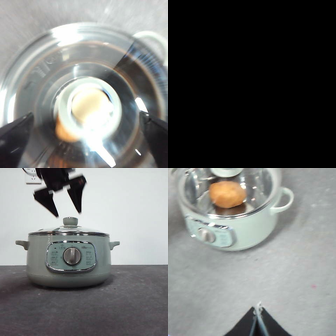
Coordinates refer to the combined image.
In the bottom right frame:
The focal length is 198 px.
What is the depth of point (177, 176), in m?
0.462
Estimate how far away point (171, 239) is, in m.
0.540
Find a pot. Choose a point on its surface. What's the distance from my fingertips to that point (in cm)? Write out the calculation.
Where the fingertips would meet: pixel (258, 311), depth ≈ 13.4 cm
Pot: pixel (246, 230), depth ≈ 44.1 cm
Ahead = object depth - fingertip depth = 44.1 - 13.4 = 30.7 cm
Right of the fingertips ≈ -2.8 cm
Down from the fingertips ≈ -12.1 cm
Total distance = √(ahead² + right² + down²) = √(30.7² + (-2.8)² + (-12.1)²) = 33.1 cm
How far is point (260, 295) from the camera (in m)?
0.471
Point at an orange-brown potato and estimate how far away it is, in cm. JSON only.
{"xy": [228, 193], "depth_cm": 48.4}
